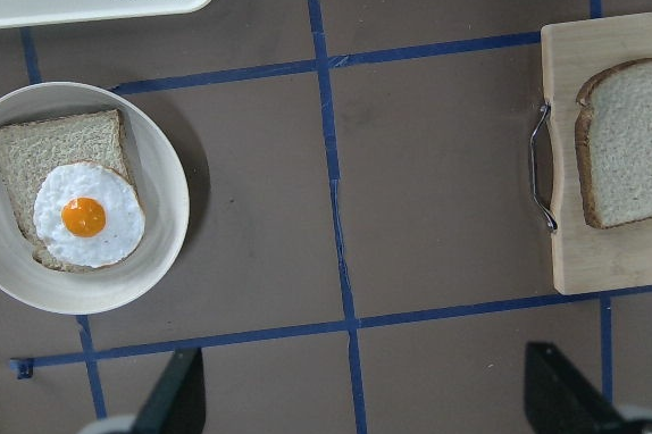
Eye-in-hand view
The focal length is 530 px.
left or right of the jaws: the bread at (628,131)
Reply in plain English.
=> That's right.
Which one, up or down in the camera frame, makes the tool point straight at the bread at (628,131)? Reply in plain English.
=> Up, as the camera sees it.
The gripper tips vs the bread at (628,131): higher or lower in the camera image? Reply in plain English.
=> In the camera image, the gripper tips appear lower than the bread at (628,131).
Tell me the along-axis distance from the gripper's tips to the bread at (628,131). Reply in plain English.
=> 0.288 m or so.
